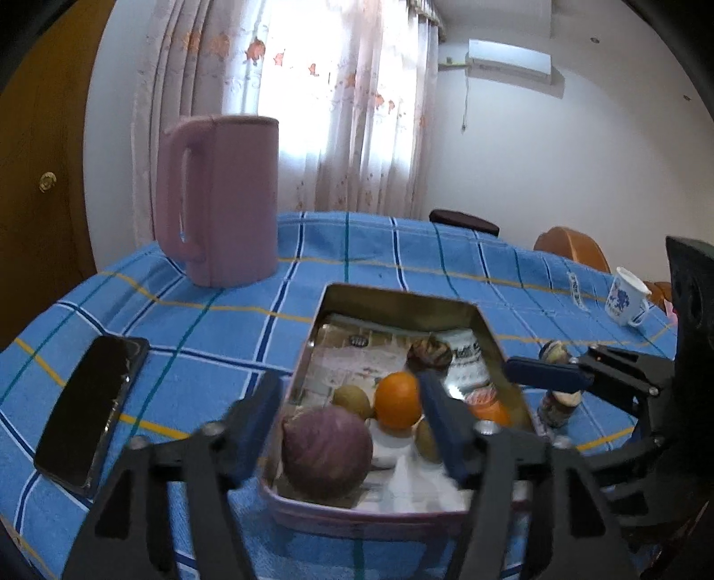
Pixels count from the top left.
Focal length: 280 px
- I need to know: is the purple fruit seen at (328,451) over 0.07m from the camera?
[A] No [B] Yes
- B
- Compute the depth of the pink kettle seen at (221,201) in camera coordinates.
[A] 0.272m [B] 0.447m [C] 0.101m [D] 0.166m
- A
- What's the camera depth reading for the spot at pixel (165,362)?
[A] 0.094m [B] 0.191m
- B
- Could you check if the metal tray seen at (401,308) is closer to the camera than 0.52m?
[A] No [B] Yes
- B
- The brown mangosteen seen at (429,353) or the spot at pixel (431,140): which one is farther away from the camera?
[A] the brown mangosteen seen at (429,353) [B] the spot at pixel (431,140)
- B
